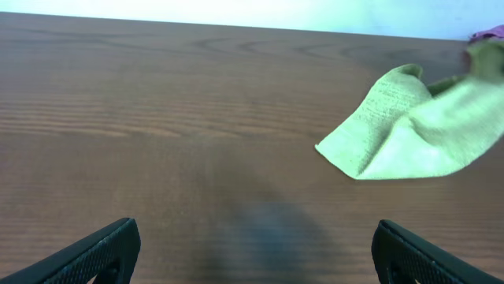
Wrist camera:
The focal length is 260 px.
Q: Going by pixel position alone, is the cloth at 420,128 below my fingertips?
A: no
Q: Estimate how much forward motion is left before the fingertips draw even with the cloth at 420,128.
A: 214 mm
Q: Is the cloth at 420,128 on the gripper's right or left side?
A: right
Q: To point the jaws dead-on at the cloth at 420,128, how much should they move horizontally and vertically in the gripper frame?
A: right: 203 mm; down: 49 mm
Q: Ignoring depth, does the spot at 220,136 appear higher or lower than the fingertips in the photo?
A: higher
